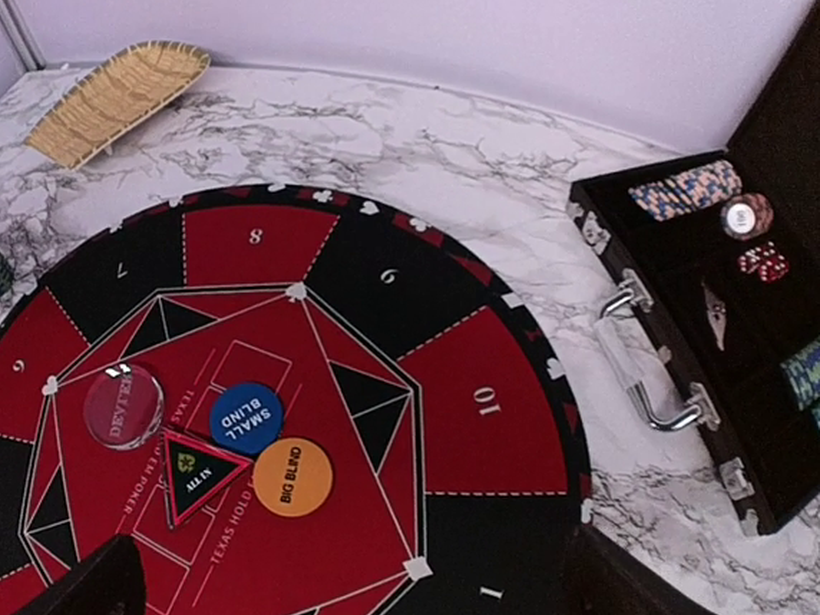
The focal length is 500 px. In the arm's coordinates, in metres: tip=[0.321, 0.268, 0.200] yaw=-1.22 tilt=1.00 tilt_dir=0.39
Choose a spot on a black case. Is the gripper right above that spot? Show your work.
Black case: pixel (764, 446)
Spot straight below the gripper: (373, 579)
Error right in the picture: about 0.266 m
Error up in the picture: about 0.045 m
Picture right, in the arm's axes = (cos(yaw), sin(yaw)) = (cos(-1.22), sin(-1.22)) = (0.344, -0.939)
Picture up, in the arm's axes = (-sin(yaw), cos(yaw)) = (0.939, 0.344)
Move = error right * picture right + error up * picture up = 0.266 * (0.344, -0.939) + 0.045 * (0.939, 0.344) = (0.134, -0.234) m
Goal = tip + move = (0.321, 0.268) + (0.134, -0.234) = (0.455, 0.034) m
Distance to move = sqrt(0.134^2 + (-0.234)^2) = 0.270 m
Lined up (within 0.02 m)? 0.270 >= 0.02, so no
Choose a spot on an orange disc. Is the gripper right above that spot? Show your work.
Orange disc: pixel (293, 472)
Spot straight below the gripper: (373, 579)
Error right in the picture: about -0.047 m
Error up in the picture: about 0.065 m
Picture right, in the arm's axes = (cos(yaw), sin(yaw)) = (cos(-1.22), sin(-1.22)) = (0.344, -0.939)
Picture up, in the arm's axes = (-sin(yaw), cos(yaw)) = (0.939, 0.344)
Move = error right * picture right + error up * picture up = -0.047 * (0.344, -0.939) + 0.065 * (0.939, 0.344) = (0.045, 0.066) m
Goal = tip + move = (0.321, 0.268) + (0.045, 0.066) = (0.366, 0.334) m
Distance to move = sqrt(0.045^2 + 0.066^2) = 0.080 m
Lined up (within 0.02 m)? 0.080 >= 0.02, so no
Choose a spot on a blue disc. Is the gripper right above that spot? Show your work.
Blue disc: pixel (248, 413)
Spot straight below the gripper: (373, 579)
Error right in the picture: about -0.077 m
Error up in the picture: about 0.103 m
Picture right, in the arm's axes = (cos(yaw), sin(yaw)) = (cos(-1.22), sin(-1.22)) = (0.344, -0.939)
Picture up, in the arm's axes = (-sin(yaw), cos(yaw)) = (0.939, 0.344)
Move = error right * picture right + error up * picture up = -0.077 * (0.344, -0.939) + 0.103 * (0.939, 0.344) = (0.070, 0.108) m
Goal = tip + move = (0.321, 0.268) + (0.070, 0.108) = (0.391, 0.376) m
Distance to move = sqrt(0.070^2 + 0.108^2) = 0.129 m
Lined up (within 0.02 m)? 0.129 >= 0.02, so no
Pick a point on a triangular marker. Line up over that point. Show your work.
Triangular marker: pixel (199, 468)
Spot straight below the gripper: (373, 579)
Error right in the picture: about -0.107 m
Error up in the picture: about 0.066 m
Picture right, in the arm's axes = (cos(yaw), sin(yaw)) = (cos(-1.22), sin(-1.22)) = (0.344, -0.939)
Picture up, in the arm's axes = (-sin(yaw), cos(yaw)) = (0.939, 0.344)
Move = error right * picture right + error up * picture up = -0.107 * (0.344, -0.939) + 0.066 * (0.939, 0.344) = (0.025, 0.123) m
Goal = tip + move = (0.321, 0.268) + (0.025, 0.123) = (0.346, 0.391) m
Distance to move = sqrt(0.025^2 + 0.123^2) = 0.126 m
Lined up already (within 0.02 m)? 0.126 >= 0.02, so no
